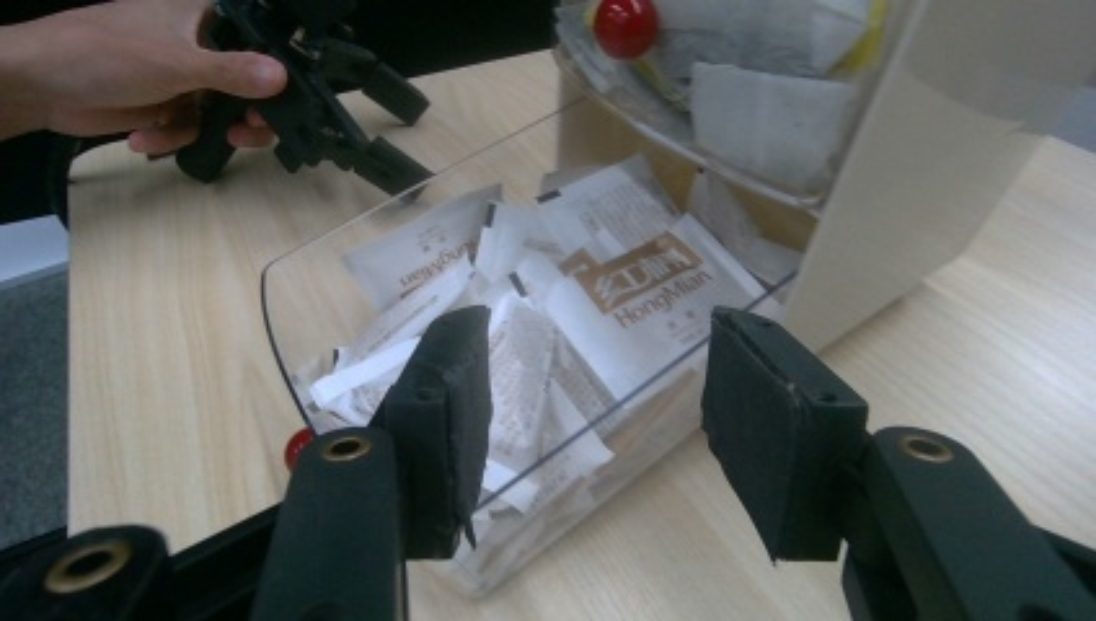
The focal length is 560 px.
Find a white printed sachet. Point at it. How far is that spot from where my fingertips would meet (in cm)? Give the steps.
Where the fingertips would meet: pixel (591, 343), depth ≈ 11.2 cm
White printed sachet: pixel (409, 254), depth ≈ 21.9 cm
Forward = object depth - fingertip depth = 21.9 - 11.2 = 10.7 cm
Right of the fingertips ≈ -6.2 cm
Down from the fingertips ≈ -2.8 cm
Distance = sqrt(forward^2 + right^2 + down^2) = sqrt(10.7^2 + (-6.2)^2 + (-2.8)^2) = 12.7 cm
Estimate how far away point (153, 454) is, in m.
0.21
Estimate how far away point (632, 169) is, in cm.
22.7
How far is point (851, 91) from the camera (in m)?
0.13
